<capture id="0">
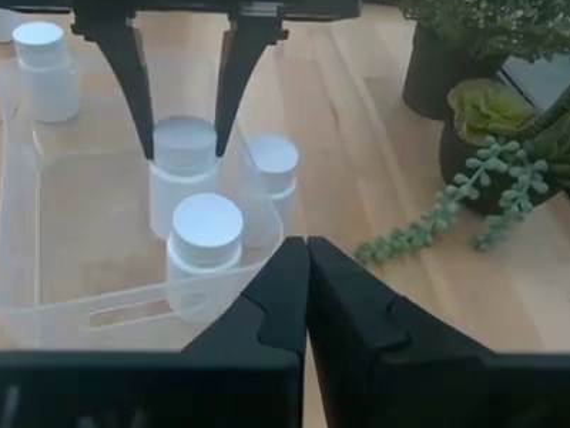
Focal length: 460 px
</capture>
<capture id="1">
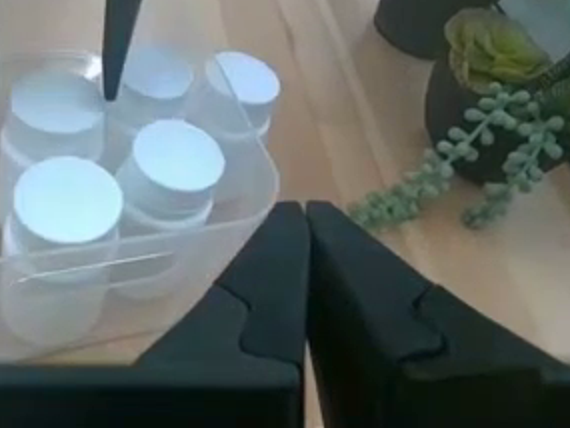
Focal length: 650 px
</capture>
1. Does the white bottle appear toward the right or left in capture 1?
Left
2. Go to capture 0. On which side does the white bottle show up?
Left
